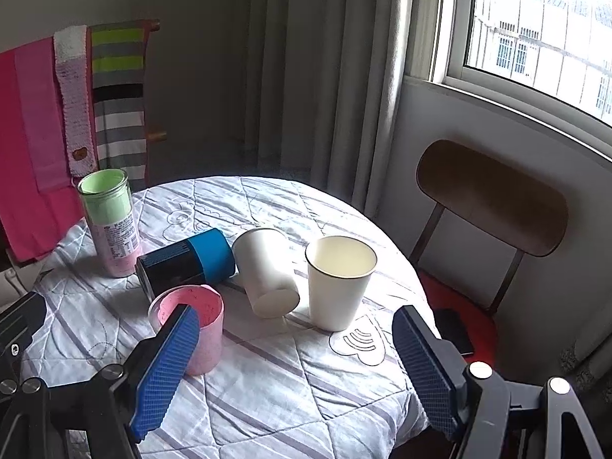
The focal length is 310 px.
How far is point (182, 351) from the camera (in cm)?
9.7
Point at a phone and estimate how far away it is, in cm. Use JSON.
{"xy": [456, 329], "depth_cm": 65.1}
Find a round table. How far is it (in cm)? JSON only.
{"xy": [279, 407], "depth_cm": 24.1}
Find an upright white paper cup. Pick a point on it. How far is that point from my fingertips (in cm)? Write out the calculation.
Where the fingertips would meet: at (296, 315), depth: about 12.9 cm
Upright white paper cup: at (338, 282), depth: about 27.2 cm
Forward = object depth - fingertip depth = 27.2 - 12.9 = 14.3 cm
Right of the fingertips: about 3.8 cm
Down from the fingertips: about 1.1 cm
Distance = sqrt(forward^2 + right^2 + down^2) = sqrt(14.3^2 + 3.8^2 + 1.1^2) = 14.8 cm
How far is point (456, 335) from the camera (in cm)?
63.5
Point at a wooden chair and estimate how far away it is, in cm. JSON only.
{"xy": [490, 206], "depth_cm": 65.8}
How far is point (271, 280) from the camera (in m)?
0.308
